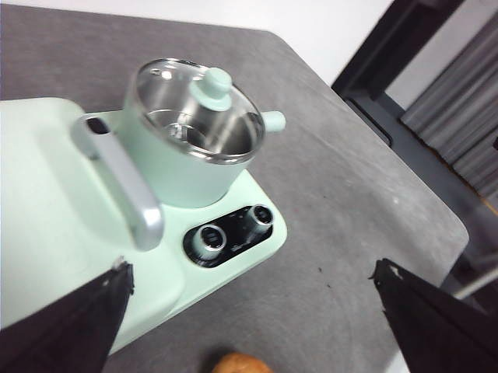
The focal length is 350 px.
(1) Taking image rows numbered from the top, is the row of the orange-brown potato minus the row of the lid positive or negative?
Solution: positive
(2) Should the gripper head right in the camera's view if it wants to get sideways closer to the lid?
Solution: no
